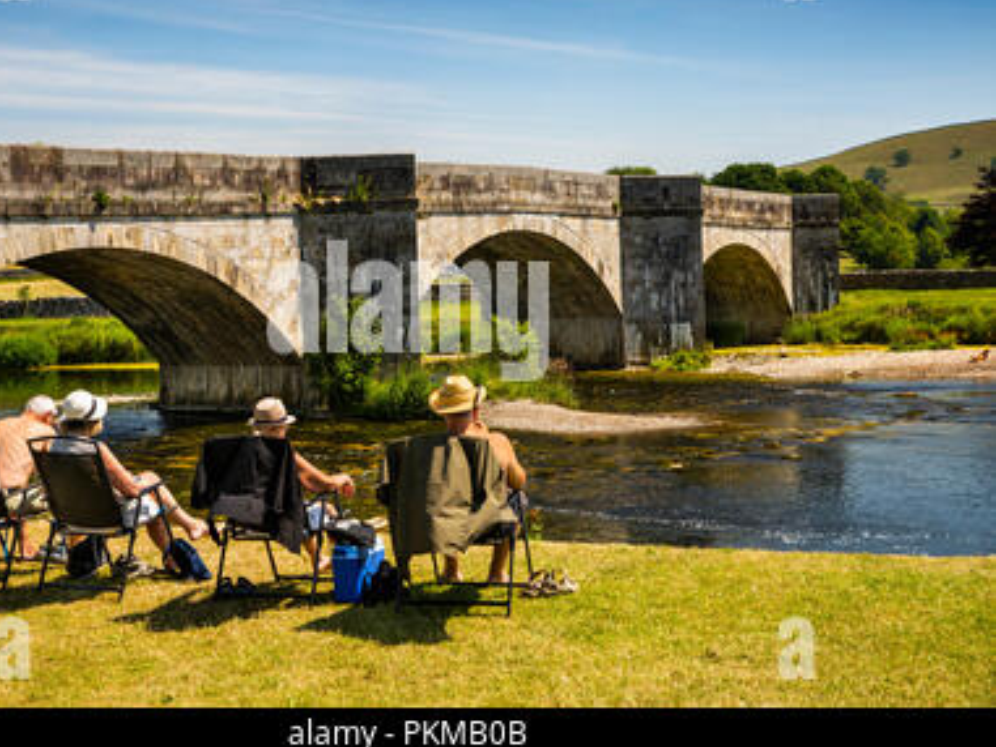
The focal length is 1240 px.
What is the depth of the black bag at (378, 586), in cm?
712.9
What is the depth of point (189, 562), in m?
7.77
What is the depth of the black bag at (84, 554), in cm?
784.4
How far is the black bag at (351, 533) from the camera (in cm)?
718.2
